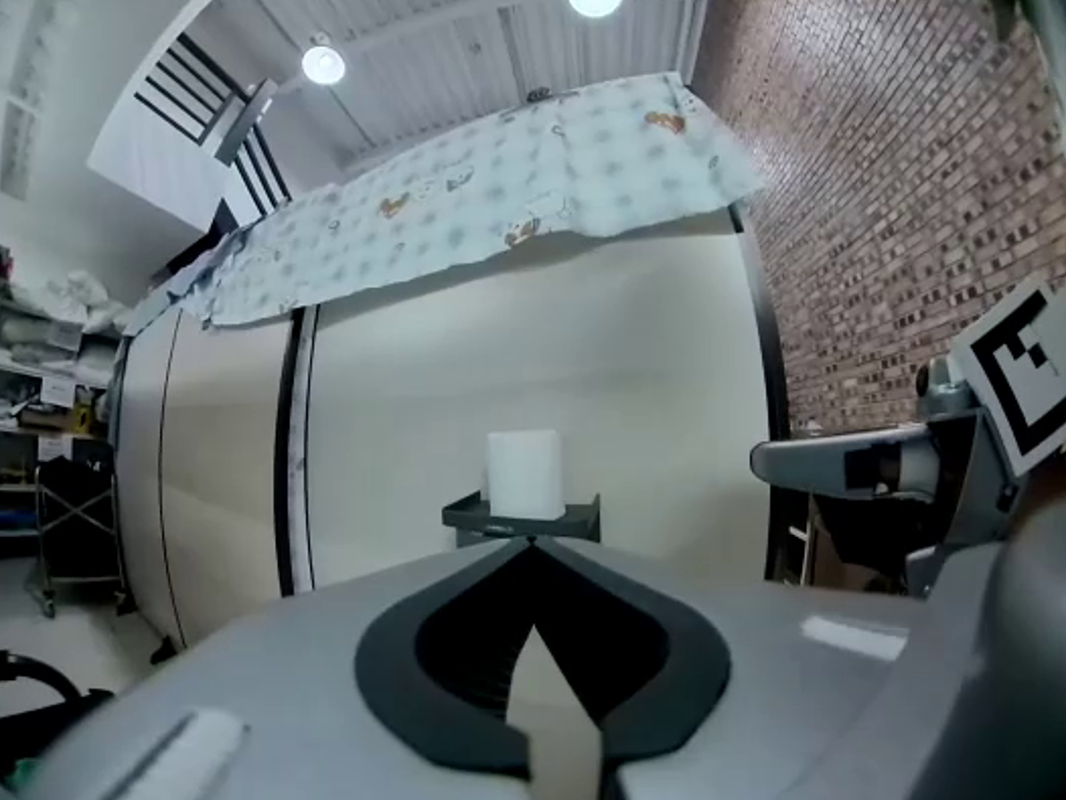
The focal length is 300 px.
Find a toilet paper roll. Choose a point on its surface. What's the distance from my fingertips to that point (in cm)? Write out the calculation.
Where the fingertips would meet: pixel (546, 535), depth ≈ 11.0 cm
Toilet paper roll: pixel (525, 460), depth ≈ 33.9 cm
Forward = object depth - fingertip depth = 33.9 - 11.0 = 22.9 cm
Right of the fingertips ≈ -0.7 cm
Down from the fingertips ≈ 2.1 cm
Distance = sqrt(forward^2 + right^2 + down^2) = sqrt(22.9^2 + (-0.7)^2 + 2.1^2) = 23.0 cm
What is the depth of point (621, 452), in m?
0.38
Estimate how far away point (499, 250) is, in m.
0.45
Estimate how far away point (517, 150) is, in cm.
48.2
